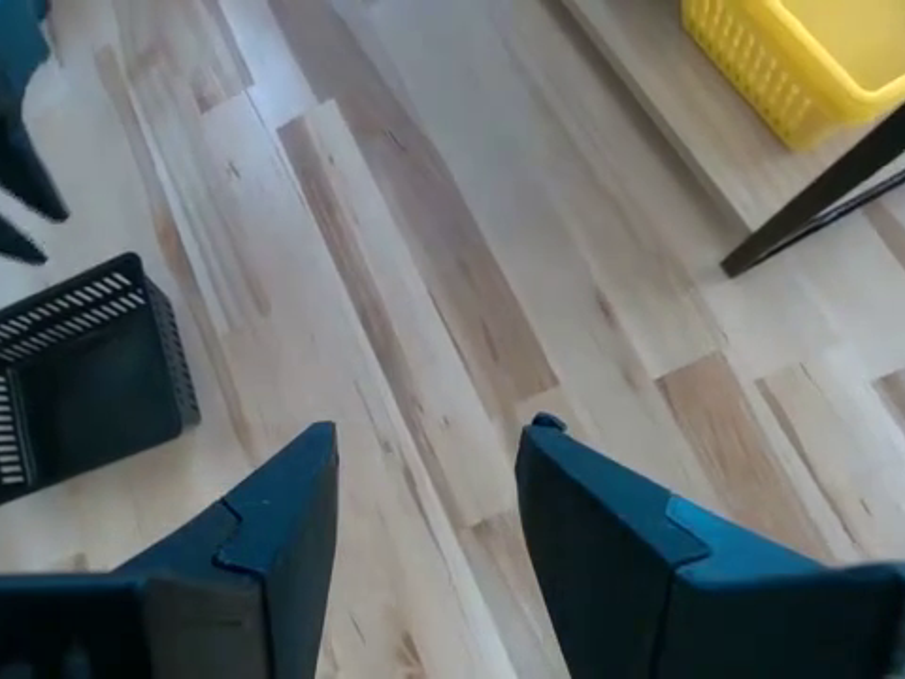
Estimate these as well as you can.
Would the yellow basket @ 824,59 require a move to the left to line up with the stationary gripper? Yep
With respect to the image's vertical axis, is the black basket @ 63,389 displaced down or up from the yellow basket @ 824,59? Down
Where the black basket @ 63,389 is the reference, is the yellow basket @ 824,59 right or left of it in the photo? Right
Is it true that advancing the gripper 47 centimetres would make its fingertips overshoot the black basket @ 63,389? Yep
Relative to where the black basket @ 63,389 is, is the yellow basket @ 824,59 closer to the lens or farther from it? Closer
